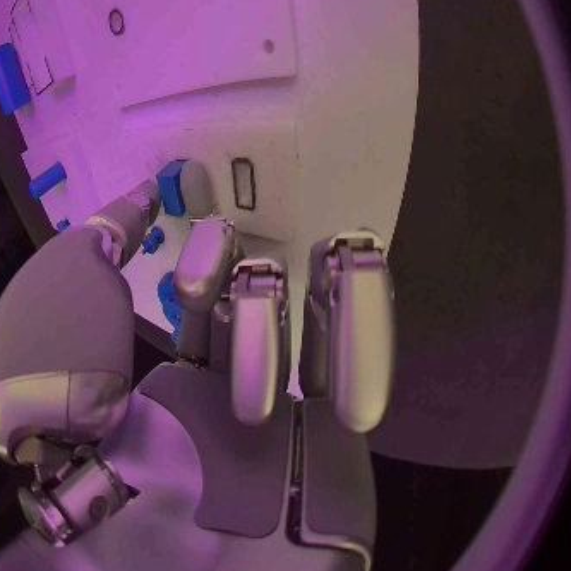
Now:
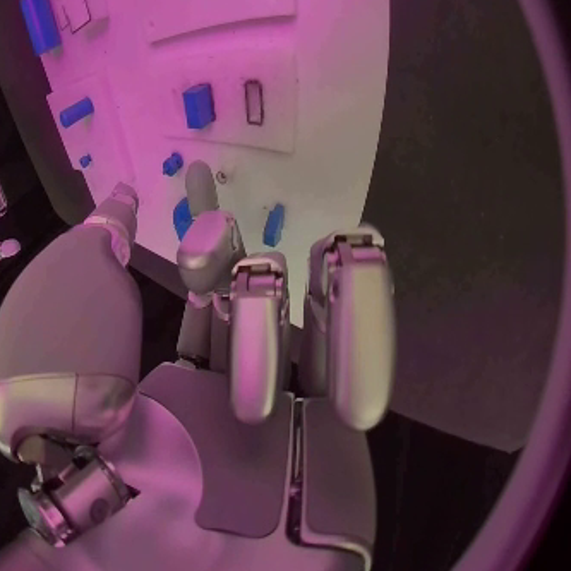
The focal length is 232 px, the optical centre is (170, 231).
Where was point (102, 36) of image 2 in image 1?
[69, 97]
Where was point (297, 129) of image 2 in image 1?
[296, 213]
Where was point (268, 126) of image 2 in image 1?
[261, 211]
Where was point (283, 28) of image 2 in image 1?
[280, 91]
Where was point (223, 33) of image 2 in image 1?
[204, 98]
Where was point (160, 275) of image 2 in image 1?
[149, 338]
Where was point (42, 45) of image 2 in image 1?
[9, 104]
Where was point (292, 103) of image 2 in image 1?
[291, 186]
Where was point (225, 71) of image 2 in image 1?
[208, 146]
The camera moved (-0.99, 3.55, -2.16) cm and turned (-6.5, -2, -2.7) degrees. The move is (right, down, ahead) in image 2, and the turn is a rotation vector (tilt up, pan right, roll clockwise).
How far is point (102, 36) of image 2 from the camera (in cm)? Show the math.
In image 1: (69, 97)
Lens distortion: too large to triangulate
Depth ≈ 19.0 cm
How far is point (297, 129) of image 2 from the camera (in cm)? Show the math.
In image 1: (296, 213)
Lens distortion: too large to triangulate
Depth ≈ 13.1 cm
